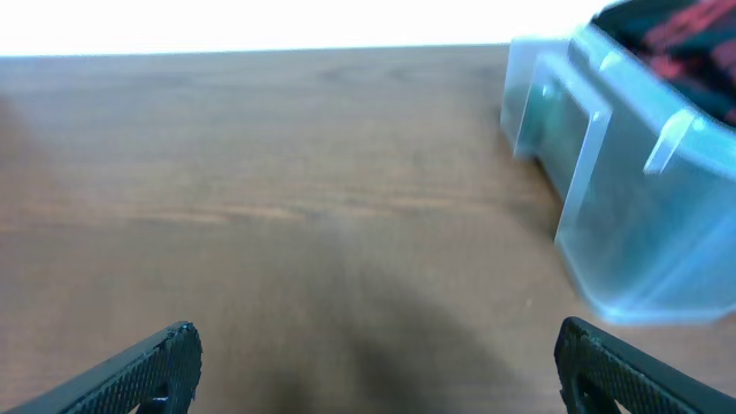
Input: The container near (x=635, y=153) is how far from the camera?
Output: About 18.8 cm.
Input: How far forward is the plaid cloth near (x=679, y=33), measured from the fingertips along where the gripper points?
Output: About 20.3 cm.
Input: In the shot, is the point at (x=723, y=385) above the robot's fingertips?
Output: No.
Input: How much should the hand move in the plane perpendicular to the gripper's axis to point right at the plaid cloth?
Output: 20.7 cm right, then 6.8 cm up.
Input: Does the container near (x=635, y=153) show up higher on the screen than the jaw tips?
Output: Yes.
